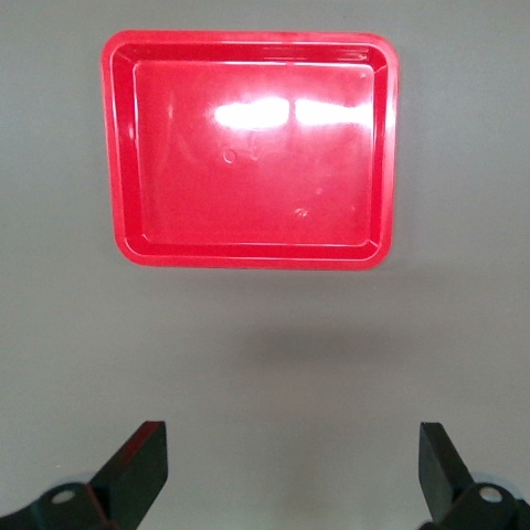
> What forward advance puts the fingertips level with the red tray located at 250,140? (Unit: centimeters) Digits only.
36.5
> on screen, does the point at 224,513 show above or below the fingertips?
below
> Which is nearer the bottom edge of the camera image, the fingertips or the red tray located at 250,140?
the fingertips
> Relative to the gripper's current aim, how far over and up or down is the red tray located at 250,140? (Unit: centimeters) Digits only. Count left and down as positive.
7.6, -18.5
